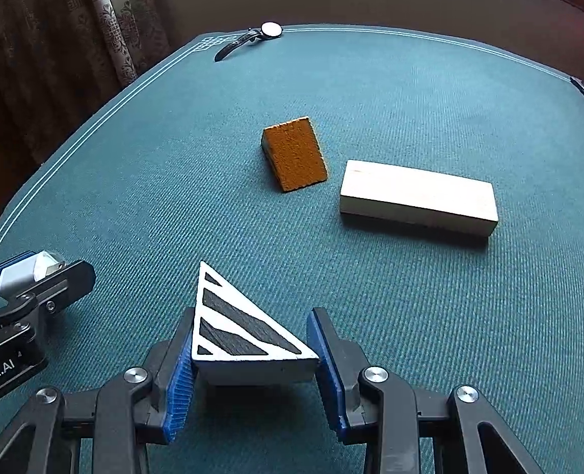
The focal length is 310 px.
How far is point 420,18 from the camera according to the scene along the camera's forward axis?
1.564 feet

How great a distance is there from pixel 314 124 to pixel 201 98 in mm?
137

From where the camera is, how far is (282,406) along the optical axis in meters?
0.117

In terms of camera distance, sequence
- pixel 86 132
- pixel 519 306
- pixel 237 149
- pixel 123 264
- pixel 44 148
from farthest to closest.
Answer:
pixel 44 148 → pixel 86 132 → pixel 237 149 → pixel 123 264 → pixel 519 306

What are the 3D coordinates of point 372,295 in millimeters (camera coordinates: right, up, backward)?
(38, -27, -144)

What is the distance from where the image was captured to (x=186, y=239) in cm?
17.7

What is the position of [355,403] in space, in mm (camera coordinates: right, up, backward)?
(17, -43, -72)

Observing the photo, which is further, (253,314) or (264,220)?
(264,220)

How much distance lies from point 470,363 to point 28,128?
1126 millimetres

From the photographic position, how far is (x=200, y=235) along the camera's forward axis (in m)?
0.178

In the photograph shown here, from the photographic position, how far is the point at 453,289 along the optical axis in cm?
13.9

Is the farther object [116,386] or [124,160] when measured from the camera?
[124,160]

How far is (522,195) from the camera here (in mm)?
169

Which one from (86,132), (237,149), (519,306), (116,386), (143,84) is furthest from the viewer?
(143,84)

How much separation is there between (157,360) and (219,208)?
122 mm

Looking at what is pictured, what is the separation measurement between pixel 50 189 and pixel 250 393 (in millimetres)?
272

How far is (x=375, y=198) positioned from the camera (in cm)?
15.9

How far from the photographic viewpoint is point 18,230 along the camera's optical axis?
0.208 m

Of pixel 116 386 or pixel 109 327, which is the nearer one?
pixel 116 386

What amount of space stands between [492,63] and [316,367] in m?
0.421

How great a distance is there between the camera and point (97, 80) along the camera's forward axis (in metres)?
0.643

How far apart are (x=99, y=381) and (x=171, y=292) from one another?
6.3cm

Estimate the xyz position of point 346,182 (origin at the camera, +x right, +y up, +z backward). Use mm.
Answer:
(30, 30, -169)
